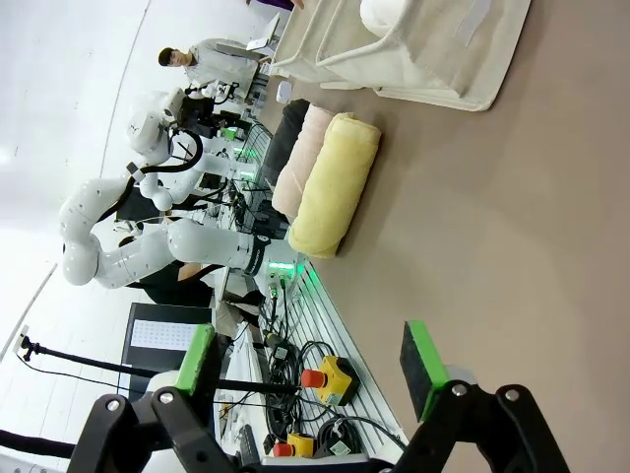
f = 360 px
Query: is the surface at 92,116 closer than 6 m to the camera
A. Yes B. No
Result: A
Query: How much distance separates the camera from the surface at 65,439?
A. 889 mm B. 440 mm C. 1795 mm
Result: C
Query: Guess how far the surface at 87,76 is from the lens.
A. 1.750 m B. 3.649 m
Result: B
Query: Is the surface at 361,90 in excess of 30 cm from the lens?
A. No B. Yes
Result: B
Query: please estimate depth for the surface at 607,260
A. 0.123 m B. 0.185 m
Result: B
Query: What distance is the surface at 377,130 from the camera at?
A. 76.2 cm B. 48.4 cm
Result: B
